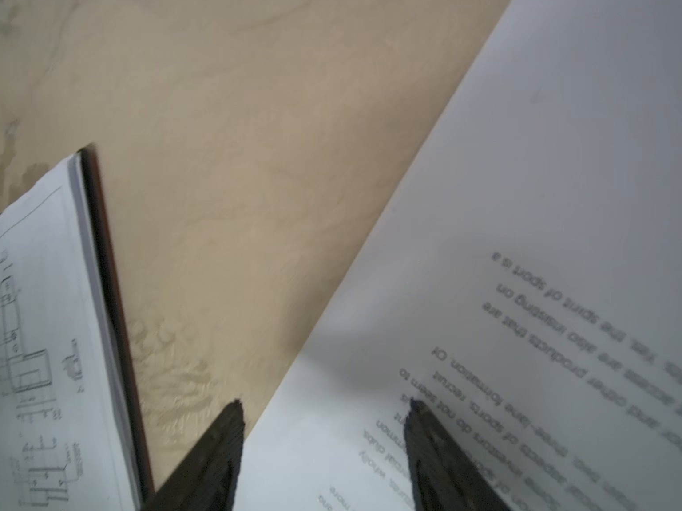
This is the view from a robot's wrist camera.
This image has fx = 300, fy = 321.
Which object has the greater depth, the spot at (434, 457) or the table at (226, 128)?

Looks like the table at (226, 128).

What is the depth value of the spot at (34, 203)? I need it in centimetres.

17.2 cm from the camera.

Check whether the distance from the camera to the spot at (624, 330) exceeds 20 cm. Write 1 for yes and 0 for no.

0

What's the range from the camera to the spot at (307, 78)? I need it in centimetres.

The depth is 11.2 cm.

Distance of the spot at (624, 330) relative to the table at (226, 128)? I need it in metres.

~0.147 m

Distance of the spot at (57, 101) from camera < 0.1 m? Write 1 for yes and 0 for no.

0

